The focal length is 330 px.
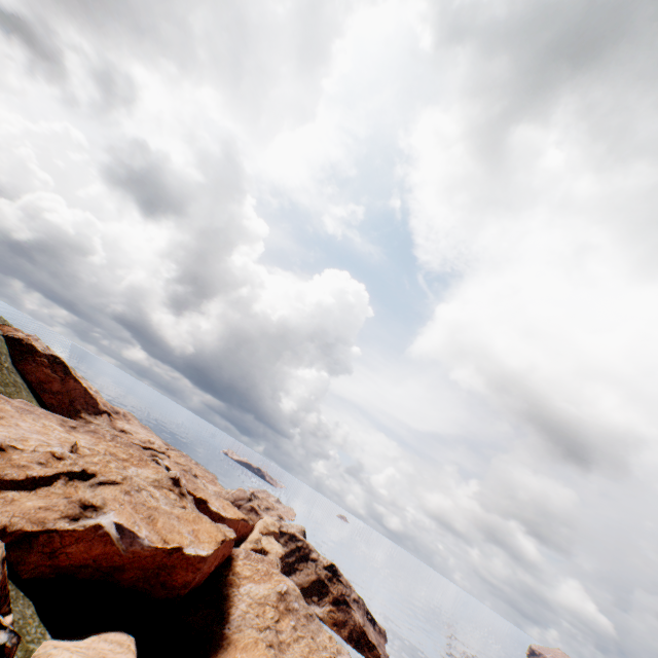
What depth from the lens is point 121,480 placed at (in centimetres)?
4334

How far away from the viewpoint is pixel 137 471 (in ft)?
187

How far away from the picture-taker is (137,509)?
41719 millimetres

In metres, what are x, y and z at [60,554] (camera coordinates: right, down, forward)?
(-23.76, 19.95, 29.08)

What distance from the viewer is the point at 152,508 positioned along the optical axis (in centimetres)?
4462

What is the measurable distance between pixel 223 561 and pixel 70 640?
1485 inches

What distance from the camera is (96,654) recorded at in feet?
80.8

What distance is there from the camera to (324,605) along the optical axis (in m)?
75.7

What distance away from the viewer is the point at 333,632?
71250 mm

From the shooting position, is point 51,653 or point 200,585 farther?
point 200,585

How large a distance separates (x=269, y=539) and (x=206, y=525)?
35762mm

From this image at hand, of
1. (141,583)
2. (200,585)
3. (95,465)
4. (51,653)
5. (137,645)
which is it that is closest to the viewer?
(51,653)

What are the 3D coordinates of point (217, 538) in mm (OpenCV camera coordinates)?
(-15565, 29194, 45906)

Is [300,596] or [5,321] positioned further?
[5,321]

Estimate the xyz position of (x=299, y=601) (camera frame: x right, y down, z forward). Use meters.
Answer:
(-4.79, 44.60, 53.75)

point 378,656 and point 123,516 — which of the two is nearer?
point 123,516

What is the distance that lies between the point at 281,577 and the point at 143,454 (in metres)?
34.2

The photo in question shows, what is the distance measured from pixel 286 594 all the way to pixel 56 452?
40.0m

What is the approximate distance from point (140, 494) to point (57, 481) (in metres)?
10.8

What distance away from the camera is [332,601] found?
76000 mm

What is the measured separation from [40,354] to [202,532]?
48400mm

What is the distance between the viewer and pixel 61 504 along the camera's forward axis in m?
31.9

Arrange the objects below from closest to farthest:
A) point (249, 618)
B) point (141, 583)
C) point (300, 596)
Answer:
1. point (141, 583)
2. point (249, 618)
3. point (300, 596)
